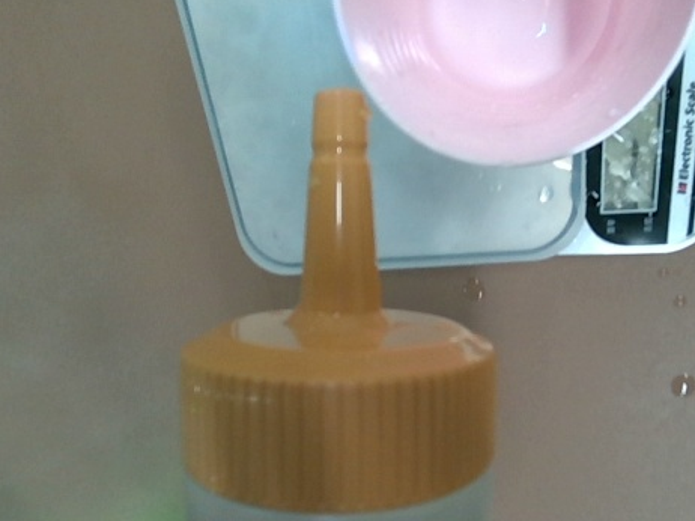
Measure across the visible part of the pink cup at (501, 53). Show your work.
Real size ≈ 7.1 cm
Edges: (348, 53), (680, 53)
Size in the image = 680 − 348 = 332 px
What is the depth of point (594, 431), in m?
0.31
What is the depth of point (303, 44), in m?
0.21
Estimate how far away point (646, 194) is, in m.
0.23
